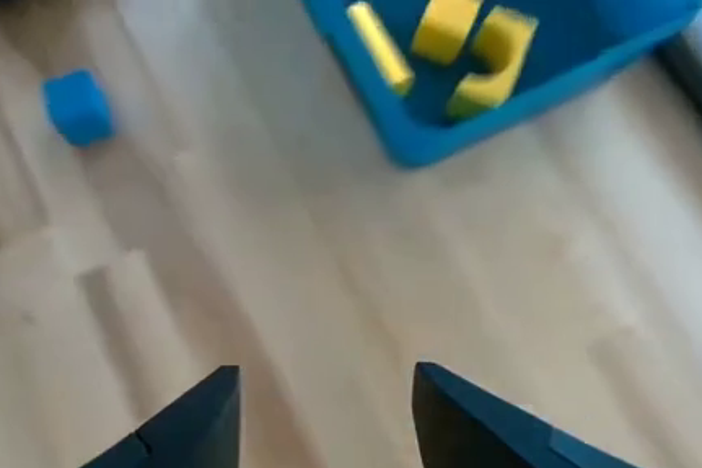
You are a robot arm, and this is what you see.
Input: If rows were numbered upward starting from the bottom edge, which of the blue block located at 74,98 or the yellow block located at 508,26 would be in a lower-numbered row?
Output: the blue block
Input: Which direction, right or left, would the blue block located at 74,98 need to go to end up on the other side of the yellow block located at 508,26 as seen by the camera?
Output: right
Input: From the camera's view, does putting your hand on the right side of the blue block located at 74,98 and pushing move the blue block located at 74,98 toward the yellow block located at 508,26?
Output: no
